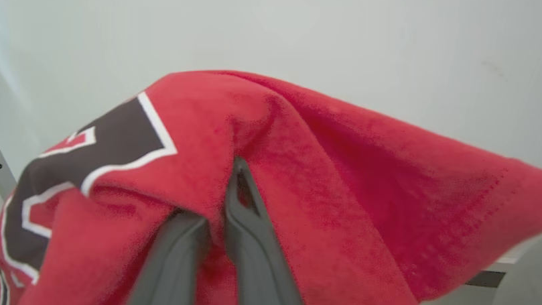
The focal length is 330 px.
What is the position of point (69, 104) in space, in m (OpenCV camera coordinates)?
(-0.530, -0.128, 0.793)

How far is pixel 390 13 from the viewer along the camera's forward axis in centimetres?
51.2

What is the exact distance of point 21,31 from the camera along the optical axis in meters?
0.727

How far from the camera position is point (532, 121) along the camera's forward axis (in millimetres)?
536

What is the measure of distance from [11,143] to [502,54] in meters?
1.014

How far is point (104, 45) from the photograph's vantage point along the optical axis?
0.679 m

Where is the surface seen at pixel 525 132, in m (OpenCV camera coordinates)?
(0.384, -0.031, 0.545)

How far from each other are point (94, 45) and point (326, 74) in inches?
20.16

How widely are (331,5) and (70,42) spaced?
58.7 cm

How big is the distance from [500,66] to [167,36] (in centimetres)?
55.7

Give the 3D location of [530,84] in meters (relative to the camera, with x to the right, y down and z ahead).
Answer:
(0.369, -0.097, 0.511)

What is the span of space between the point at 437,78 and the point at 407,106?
0.198ft

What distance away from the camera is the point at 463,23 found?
1.627 ft

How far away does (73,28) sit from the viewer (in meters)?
0.679

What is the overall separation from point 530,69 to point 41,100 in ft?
3.426

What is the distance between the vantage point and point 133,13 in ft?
2.046

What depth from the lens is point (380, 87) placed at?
56.9 centimetres

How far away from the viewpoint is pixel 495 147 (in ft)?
1.859
